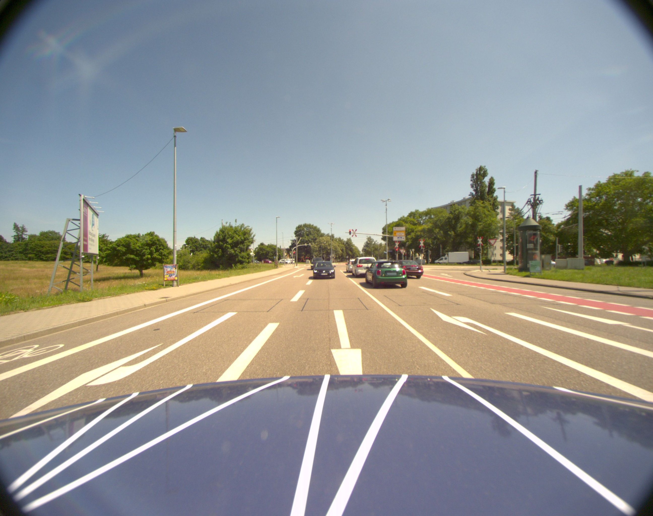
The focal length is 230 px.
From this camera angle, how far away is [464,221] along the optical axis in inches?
2277

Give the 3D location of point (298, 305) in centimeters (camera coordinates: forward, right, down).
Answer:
(850, -110, 166)

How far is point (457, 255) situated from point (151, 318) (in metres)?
63.1

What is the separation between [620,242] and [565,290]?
58273 millimetres

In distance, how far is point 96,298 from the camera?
887 cm

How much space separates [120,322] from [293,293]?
6505mm

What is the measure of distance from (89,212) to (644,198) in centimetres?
8470

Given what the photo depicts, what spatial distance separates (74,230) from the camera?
16483 millimetres

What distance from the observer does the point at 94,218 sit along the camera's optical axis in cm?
1995

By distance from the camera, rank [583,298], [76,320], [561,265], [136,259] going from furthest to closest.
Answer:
[136,259] > [561,265] > [583,298] > [76,320]

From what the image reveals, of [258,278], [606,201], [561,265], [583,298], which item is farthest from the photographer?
[606,201]

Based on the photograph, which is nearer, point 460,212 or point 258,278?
point 258,278

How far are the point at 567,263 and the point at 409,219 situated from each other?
55605 millimetres

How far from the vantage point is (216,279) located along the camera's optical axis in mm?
17958

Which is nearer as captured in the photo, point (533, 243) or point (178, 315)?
point (178, 315)

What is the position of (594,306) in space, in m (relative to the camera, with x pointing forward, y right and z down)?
(7.87, 9.17, 1.57)

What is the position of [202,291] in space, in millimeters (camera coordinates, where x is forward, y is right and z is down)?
(11989, -6561, 1598)

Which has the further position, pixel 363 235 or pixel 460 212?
pixel 460 212

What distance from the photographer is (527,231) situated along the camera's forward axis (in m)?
20.7

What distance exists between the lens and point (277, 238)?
38.5m

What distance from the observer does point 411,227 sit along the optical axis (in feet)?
240

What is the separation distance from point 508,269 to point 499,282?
9624 millimetres

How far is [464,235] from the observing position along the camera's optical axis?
62.8m
